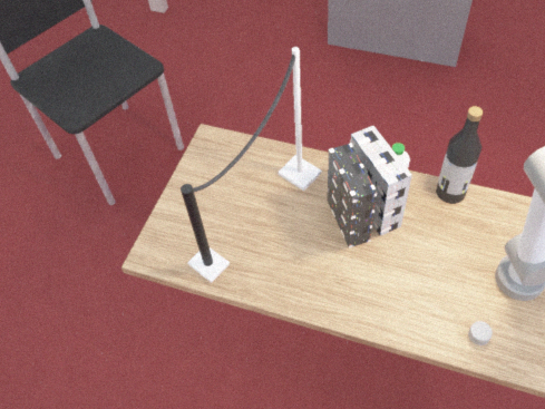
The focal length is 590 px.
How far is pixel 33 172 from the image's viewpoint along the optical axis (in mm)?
2544

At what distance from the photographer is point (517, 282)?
53.10 inches

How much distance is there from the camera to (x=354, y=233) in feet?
4.66

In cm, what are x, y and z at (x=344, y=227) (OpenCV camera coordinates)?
(17.6, 5.7, 144.7)

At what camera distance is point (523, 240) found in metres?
1.23

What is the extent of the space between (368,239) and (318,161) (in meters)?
0.29

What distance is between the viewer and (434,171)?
2.42 m

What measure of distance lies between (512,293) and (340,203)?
43.8 cm

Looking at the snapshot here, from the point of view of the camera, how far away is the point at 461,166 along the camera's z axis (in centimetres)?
140.1

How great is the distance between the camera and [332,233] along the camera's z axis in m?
1.50

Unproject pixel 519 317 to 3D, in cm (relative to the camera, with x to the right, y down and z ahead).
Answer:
(55.6, 25.3, 134.1)

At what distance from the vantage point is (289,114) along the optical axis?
8.698 ft

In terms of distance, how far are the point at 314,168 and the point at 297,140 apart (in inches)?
5.41

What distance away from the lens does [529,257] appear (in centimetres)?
125.2

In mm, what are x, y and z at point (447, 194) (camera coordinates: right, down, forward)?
(443, -26, 1502)
